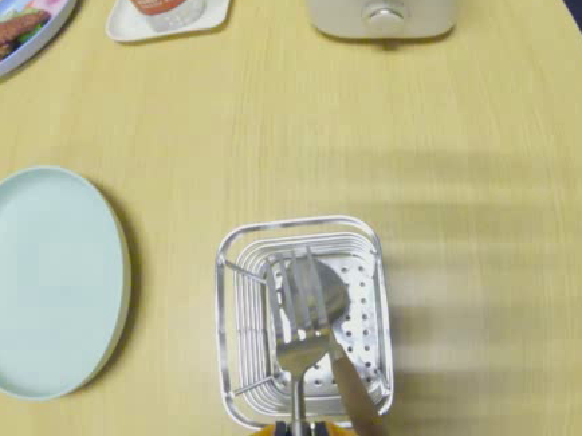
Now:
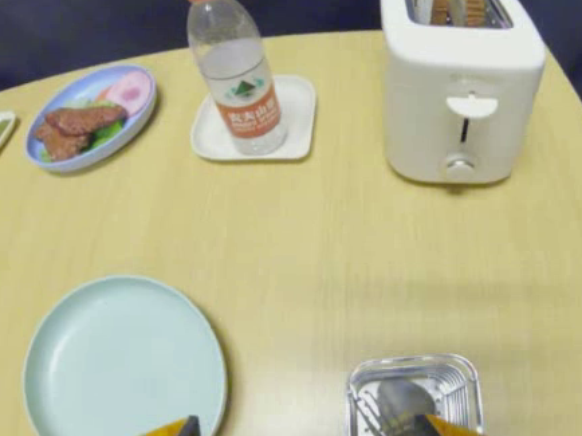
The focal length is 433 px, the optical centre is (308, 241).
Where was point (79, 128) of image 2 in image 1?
[2, 38]
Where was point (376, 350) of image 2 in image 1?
[289, 212]
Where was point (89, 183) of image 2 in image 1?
[11, 88]
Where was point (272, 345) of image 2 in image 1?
[181, 222]
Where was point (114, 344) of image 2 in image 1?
[29, 241]
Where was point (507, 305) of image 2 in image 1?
[449, 168]
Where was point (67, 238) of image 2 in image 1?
out of view
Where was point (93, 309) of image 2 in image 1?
[9, 208]
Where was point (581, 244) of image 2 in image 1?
[538, 106]
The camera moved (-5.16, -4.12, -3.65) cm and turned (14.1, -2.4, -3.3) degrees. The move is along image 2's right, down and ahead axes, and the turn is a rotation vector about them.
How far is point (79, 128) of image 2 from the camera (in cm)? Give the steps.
Same point in image 1: (2, 38)
Lens distortion: too large to triangulate
Depth by eye ≈ 47.5 cm
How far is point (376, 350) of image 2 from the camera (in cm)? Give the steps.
Same point in image 1: (289, 212)
Lens distortion: too large to triangulate
Depth by eye ≈ 32.5 cm
